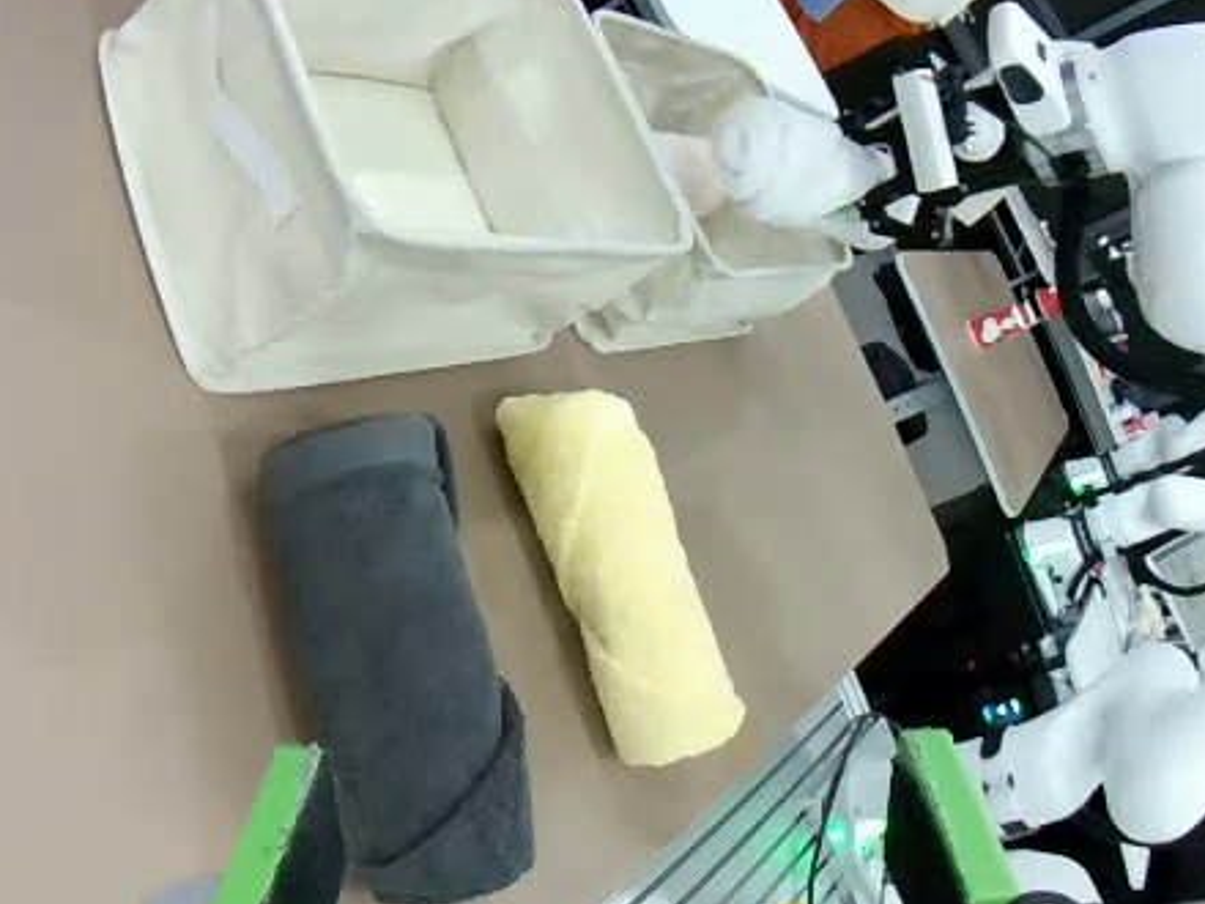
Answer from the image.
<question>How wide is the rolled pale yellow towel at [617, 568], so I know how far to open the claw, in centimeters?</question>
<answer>7</answer>
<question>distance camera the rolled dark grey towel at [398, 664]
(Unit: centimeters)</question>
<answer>39</answer>
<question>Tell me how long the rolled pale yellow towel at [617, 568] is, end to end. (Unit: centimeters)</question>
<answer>22</answer>
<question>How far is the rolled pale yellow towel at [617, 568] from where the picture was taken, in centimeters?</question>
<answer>54</answer>
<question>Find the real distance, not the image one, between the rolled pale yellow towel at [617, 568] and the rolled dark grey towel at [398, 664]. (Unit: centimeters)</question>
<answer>18</answer>
